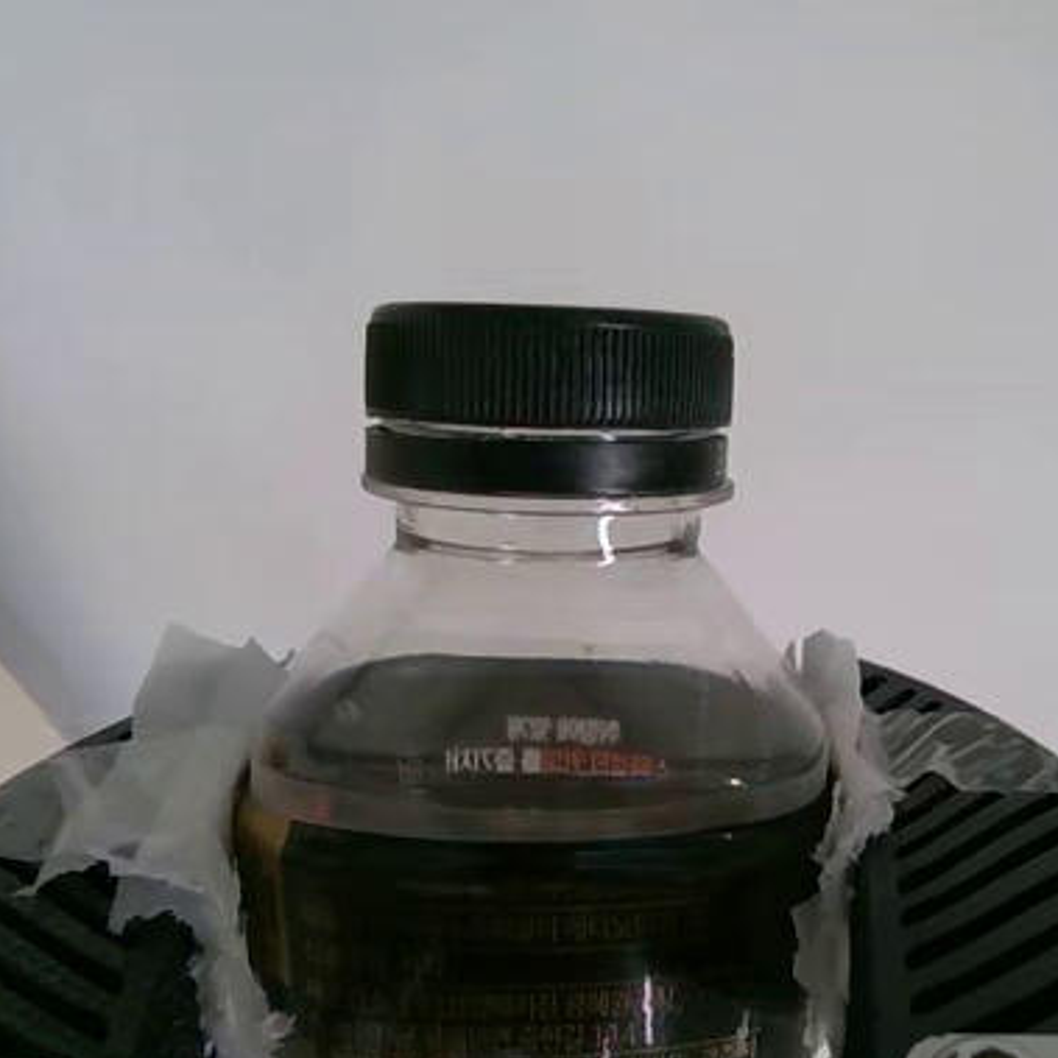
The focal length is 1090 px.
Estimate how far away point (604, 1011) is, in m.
0.092
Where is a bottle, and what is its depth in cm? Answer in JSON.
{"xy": [537, 802], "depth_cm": 9.1}
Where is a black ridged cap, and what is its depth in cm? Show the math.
Location: (529, 375)
Opposite edges: (549, 308), (549, 495)
Apparent size = 495 - 308 = 187 px
Actual size ≈ 1.6 cm
Distance = focal length * actual size / apparent size = 1090 * 1.6 / 187 = 9.3 cm
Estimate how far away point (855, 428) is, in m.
0.509
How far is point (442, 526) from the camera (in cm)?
10.4
